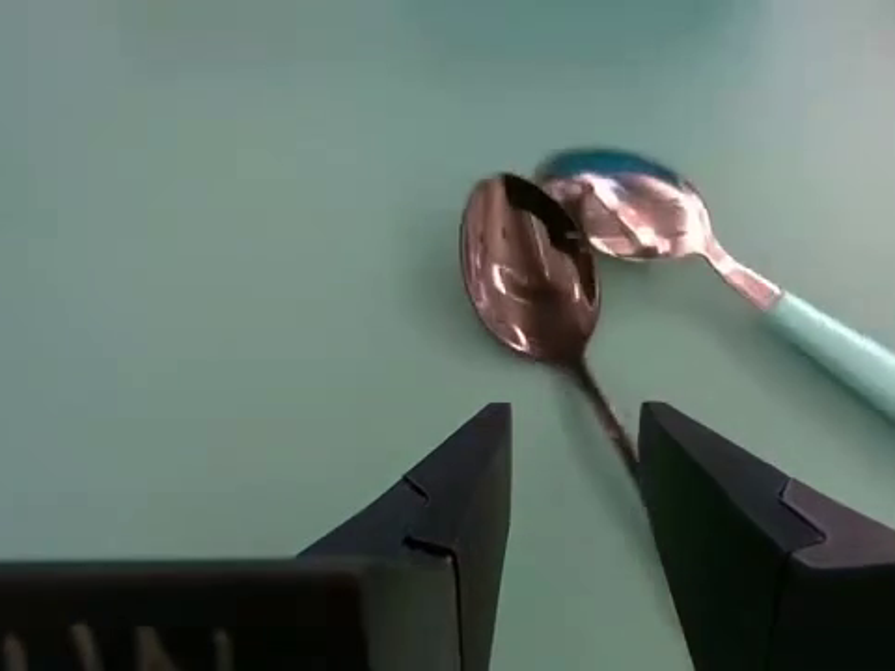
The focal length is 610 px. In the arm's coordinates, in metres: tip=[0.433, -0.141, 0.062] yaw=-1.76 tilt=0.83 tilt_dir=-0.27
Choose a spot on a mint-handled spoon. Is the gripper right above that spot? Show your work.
Mint-handled spoon: pixel (875, 375)
Where the gripper would land: (554, 505)
Offset right in the image ≈ 0.092 m
Offset up in the image ≈ 0.035 m
Image right, in the arm's axes = (cos(yaw), sin(yaw)) = (cos(-1.76), sin(-1.76)) = (-0.188, -0.982)
Image up, in the arm's axes = (-sin(yaw), cos(yaw)) = (0.982, -0.188)
Move = offset right * image right + offset up * image up = 0.092 * (-0.188, -0.982) + 0.035 * (0.982, -0.188) = (0.017, -0.097) m
Target = tip + move = (0.433, -0.141) + (0.017, -0.097) = (0.450, -0.238) m
Length of the move = sqrt(0.017^2 + (-0.097)^2) = 0.098 m
Lined up (within 0.02 m)? 0.098 >= 0.02, so no
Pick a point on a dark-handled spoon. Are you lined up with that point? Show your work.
Dark-handled spoon: pixel (534, 280)
Where the gripper would land: (554, 505)
Offset right in the image ≈ -0.006 m
Offset up in the image ≈ 0.055 m
Image right, in the arm's axes = (cos(yaw), sin(yaw)) = (cos(-1.76), sin(-1.76)) = (-0.188, -0.982)
Image up, in the arm's axes = (-sin(yaw), cos(yaw)) = (0.982, -0.188)
Move = offset right * image right + offset up * image up = -0.006 * (-0.188, -0.982) + 0.055 * (0.982, -0.188) = (0.055, -0.004) m
Target = tip + move = (0.433, -0.141) + (0.055, -0.004) = (0.488, -0.145) m
Length of the move = sqrt(0.055^2 + (-0.004)^2) = 0.055 m
Lined up (within 0.02 m)? 0.055 >= 0.02, so no
